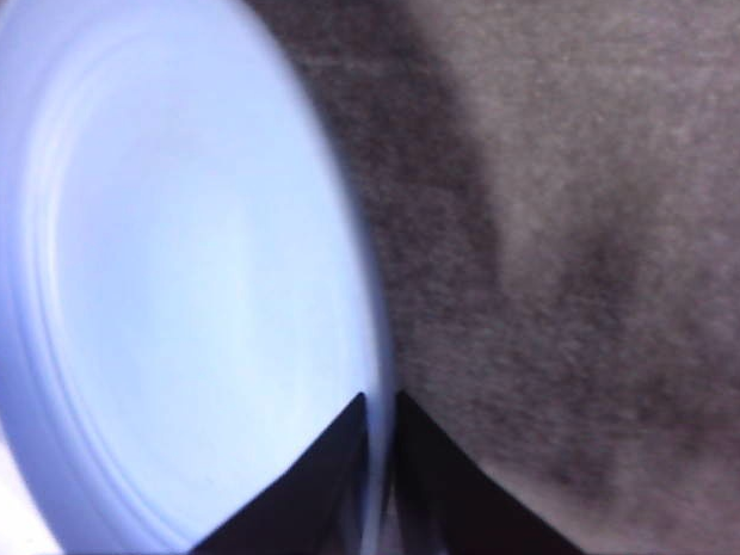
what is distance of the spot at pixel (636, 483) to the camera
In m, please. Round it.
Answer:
0.10m
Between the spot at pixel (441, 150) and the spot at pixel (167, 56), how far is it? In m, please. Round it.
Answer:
0.08m
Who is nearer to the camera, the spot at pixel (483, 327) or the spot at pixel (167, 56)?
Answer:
the spot at pixel (483, 327)
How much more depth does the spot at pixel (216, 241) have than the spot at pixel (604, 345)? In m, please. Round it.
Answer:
0.05m
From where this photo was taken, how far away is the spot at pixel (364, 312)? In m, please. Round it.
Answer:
0.13m
